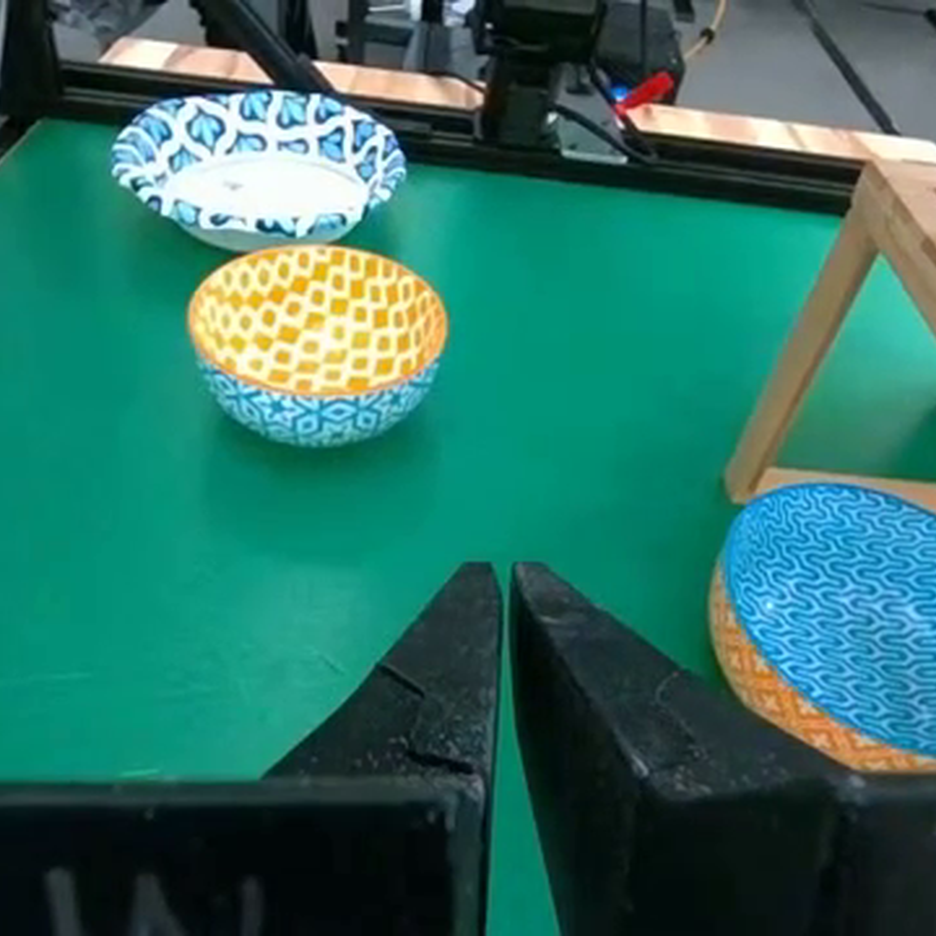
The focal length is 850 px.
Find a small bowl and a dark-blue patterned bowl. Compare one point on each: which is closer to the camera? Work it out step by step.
Small bowl: pixel (321, 326), depth ≈ 45.3 cm
Dark-blue patterned bowl: pixel (269, 167), depth ≈ 61.2 cm
Compare the depths: 45.3 < 61.2
Answer: small bowl
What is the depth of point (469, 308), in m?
0.520
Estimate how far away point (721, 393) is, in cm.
48.3
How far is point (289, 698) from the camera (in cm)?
31.7
